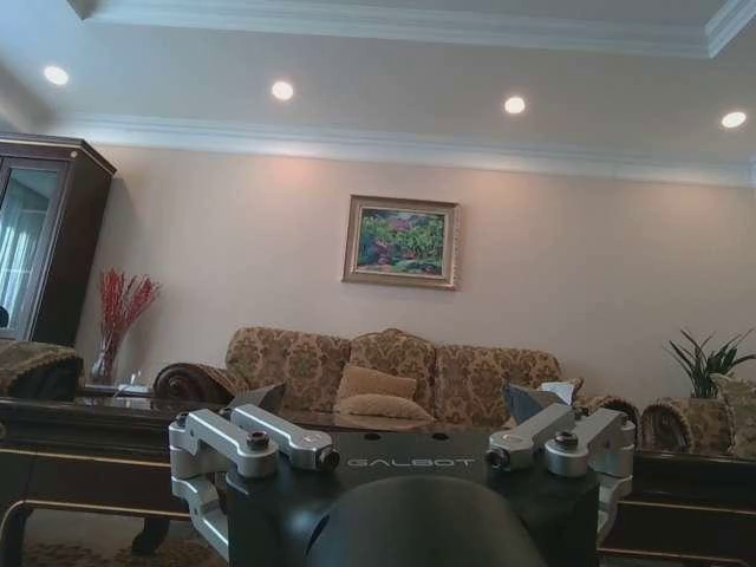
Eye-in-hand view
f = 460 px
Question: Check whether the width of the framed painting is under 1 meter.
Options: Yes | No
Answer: Yes

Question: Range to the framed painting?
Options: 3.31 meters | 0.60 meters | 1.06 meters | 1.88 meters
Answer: 3.31 meters

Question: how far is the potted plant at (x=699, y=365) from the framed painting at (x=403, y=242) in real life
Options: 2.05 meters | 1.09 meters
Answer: 2.05 meters

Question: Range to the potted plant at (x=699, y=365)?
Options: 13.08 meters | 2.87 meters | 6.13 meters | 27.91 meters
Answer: 2.87 meters

